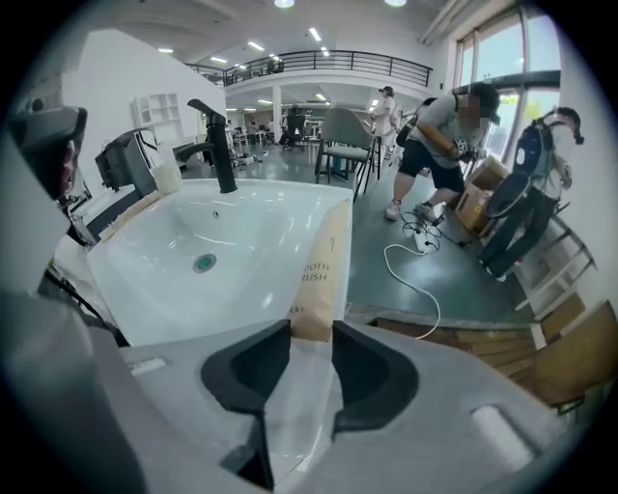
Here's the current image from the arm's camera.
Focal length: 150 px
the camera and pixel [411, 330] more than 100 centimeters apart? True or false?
false
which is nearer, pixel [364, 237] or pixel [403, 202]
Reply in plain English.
Looks like pixel [364, 237].
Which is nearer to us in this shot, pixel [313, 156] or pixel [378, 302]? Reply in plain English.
I'd say pixel [378, 302].
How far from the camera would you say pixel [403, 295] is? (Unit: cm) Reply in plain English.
It's 67.1 centimeters away.
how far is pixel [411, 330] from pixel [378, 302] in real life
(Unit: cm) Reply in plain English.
24.6 centimeters or so.
